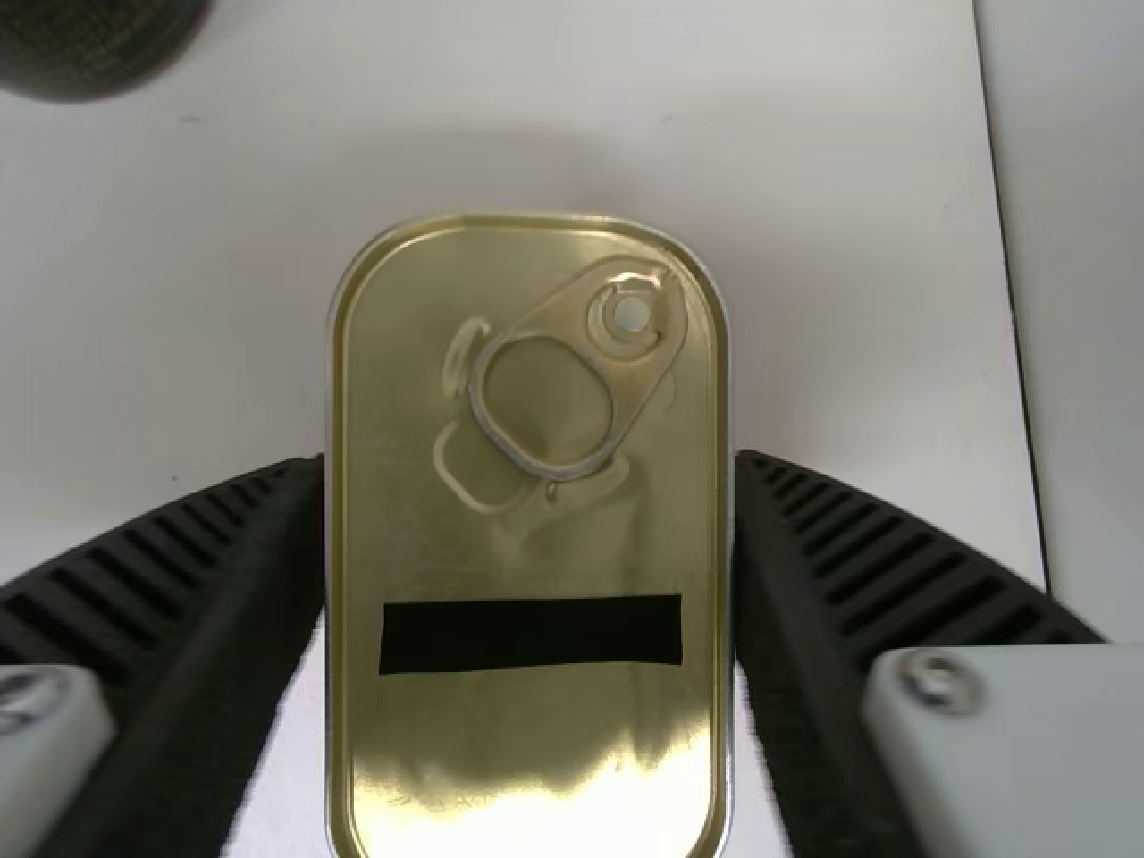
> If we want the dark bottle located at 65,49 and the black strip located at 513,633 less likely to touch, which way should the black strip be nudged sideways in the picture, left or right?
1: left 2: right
2
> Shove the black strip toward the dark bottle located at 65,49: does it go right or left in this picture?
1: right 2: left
2
